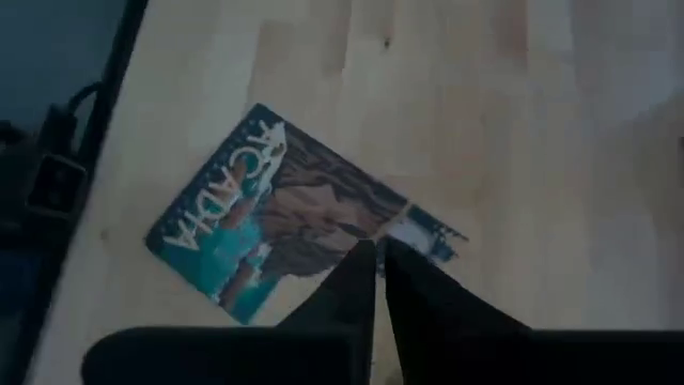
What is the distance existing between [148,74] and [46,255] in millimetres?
174

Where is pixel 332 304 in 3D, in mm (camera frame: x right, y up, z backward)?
(-2, -21, -64)

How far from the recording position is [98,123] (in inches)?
11.85

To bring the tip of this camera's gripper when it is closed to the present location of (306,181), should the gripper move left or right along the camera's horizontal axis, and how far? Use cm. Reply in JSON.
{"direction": "left", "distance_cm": 4.4}

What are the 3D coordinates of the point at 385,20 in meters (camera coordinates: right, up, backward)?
(0.039, 0.168, -0.337)

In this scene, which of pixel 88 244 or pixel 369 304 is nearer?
pixel 369 304

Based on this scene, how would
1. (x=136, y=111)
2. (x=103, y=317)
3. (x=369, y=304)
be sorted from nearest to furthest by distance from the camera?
(x=369, y=304), (x=103, y=317), (x=136, y=111)

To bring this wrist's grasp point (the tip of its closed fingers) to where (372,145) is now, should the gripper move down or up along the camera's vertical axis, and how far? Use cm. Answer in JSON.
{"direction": "up", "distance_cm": 5.9}

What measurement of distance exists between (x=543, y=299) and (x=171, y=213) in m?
0.309

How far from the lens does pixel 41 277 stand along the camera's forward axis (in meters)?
0.267

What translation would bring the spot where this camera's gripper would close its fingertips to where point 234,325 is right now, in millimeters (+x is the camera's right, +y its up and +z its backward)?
(-95, -83, -155)

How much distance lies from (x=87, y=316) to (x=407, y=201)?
0.876ft

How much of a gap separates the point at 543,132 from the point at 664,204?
11.8cm

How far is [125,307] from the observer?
266mm

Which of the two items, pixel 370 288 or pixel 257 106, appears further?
pixel 257 106

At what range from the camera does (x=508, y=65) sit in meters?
0.328

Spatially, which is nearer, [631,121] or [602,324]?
[602,324]

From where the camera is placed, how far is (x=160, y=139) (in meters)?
0.302

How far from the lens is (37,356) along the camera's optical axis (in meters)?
0.255

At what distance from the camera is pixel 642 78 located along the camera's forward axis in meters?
0.328

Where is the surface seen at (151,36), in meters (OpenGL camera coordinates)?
(-0.186, 0.149, -0.329)

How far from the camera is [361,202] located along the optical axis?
29.0 cm

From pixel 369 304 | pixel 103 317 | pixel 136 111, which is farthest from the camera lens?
pixel 136 111

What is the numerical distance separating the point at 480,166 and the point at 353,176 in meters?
0.112

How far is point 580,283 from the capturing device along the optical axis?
0.915 ft

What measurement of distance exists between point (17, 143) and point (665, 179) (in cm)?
52.6

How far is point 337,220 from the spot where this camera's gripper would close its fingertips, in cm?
17.8
